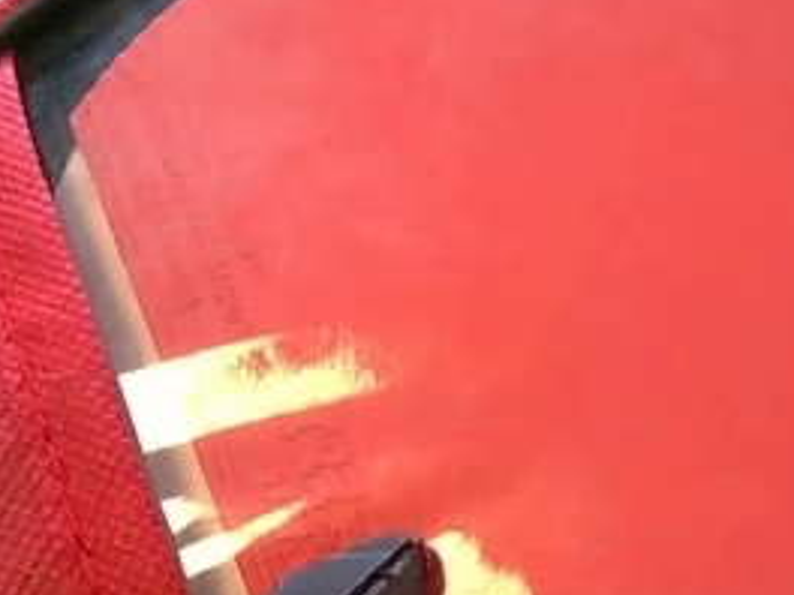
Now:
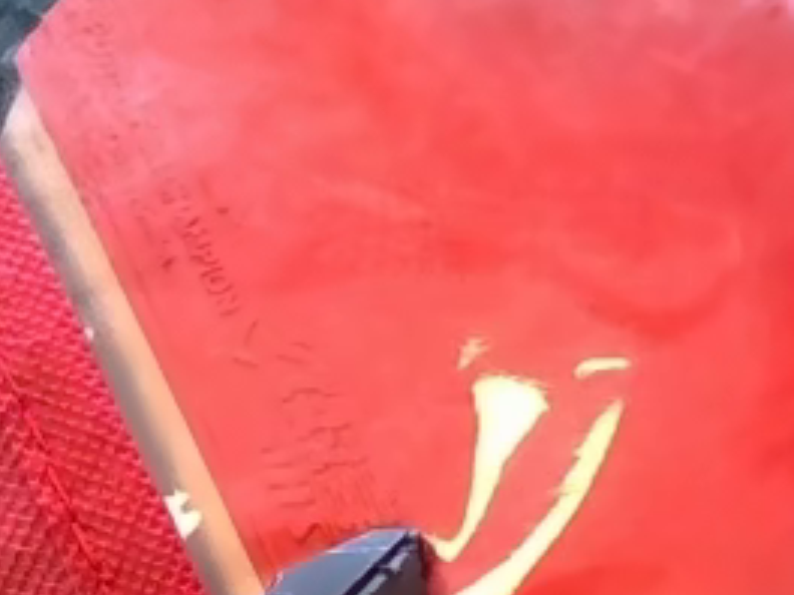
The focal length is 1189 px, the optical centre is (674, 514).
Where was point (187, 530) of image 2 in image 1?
[187, 560]
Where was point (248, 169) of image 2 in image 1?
[283, 219]
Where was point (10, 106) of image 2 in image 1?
[68, 160]
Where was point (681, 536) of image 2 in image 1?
[673, 592]
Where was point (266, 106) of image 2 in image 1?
[305, 159]
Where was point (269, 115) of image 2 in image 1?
[307, 168]
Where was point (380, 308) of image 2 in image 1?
[395, 354]
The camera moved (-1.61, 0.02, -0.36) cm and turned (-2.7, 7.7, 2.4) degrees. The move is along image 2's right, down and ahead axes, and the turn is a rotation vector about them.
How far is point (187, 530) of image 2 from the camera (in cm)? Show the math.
Match in image 1: (187, 560)
Lens distortion: small
With the camera's turn undone = (187, 560) rotated by (2.7, -7.7, -2.4) degrees = (-10, 530)
Shift in x = -10 - 187 = -197 px
Pixels from centre = -10 - 674 = -684 px
Depth = (focal length * move right - pixels from centre * move ahead) / shift = (1189 * (-1.61) - (-684) * (-0.36)) / (-197) = (-1914.29 - 246.24) / (-197) = -2160.53 / (-197) = 11.0 cm
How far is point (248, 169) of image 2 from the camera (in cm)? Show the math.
Match in image 1: (283, 219)
Lens distortion: small
With the camera's turn undone = (283, 219) rotated by (2.7, -7.7, -2.4) degrees = (76, 161)
Shift in x = 76 - 248 = -172 px
Pixels from centre = 76 - 674 = -598 px
Depth = (focal length * move right - pixels from centre * move ahead) / shift = (1189 * (-1.61) - (-598) * (-0.36)) / (-172) = (-1914.29 - 215.28) / (-172) = -2129.57 / (-172) = 12.4 cm
